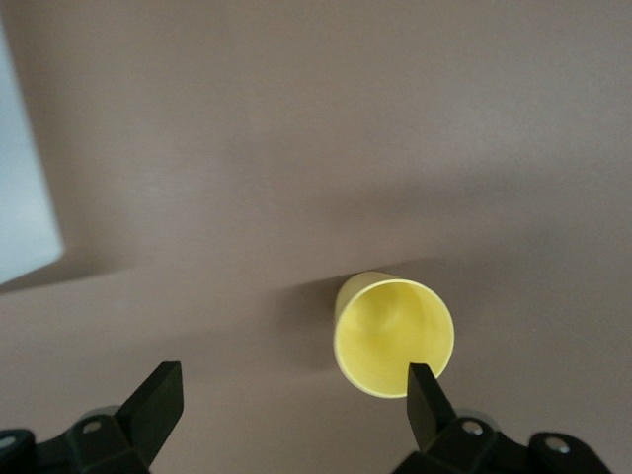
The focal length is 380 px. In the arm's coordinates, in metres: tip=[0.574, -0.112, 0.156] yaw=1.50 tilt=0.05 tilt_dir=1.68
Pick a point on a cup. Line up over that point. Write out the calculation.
Cup: at (393, 323)
Where the gripper would land: (297, 302)
Gap right in the picture ≈ 0.078 m
Gap up in the picture ≈ -0.017 m
Picture right, in the arm's axes = (cos(yaw), sin(yaw)) = (cos(1.50), sin(1.50)) = (0.071, 0.997)
Picture up, in the arm's axes = (-sin(yaw), cos(yaw)) = (-0.997, 0.071)
Move = gap right · picture right + gap up · picture up = 0.078 · (0.071, 0.997) + (-0.017) · (-0.997, 0.071) = (0.022, 0.077) m
Target = tip + move = (0.574, -0.112) + (0.022, 0.077) = (0.596, -0.035) m
Length of the move = √(0.022² + 0.077²) = 0.080 m
Already lined up (within 0.02 m)? 0.080 ≥ 0.02, so no
